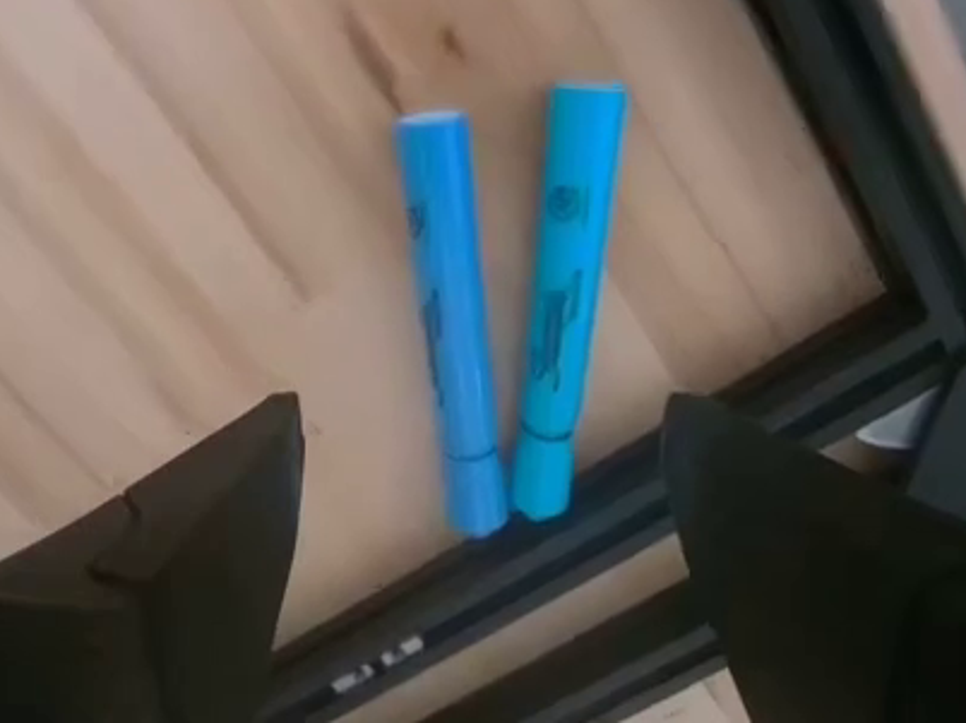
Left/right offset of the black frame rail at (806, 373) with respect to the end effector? 98 mm right, roughly.
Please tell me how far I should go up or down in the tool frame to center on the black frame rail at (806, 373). Move 39 mm down.
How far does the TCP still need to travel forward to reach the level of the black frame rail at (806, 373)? The black frame rail at (806, 373): 96 mm.
